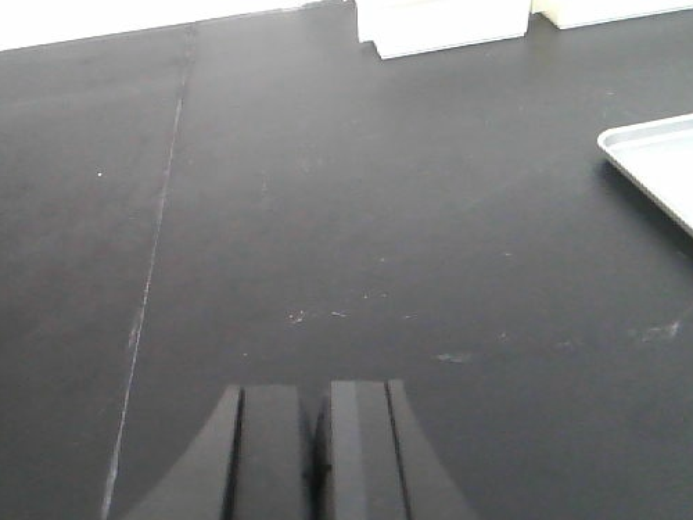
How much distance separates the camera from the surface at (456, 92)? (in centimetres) 51.5 cm
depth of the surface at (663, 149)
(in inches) 16.2 in
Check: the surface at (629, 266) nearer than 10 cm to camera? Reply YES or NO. NO
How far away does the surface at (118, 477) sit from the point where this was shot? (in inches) 10.2 in
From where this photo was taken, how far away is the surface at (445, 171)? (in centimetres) 42.3 cm
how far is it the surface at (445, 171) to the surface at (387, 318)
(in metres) 0.139 m
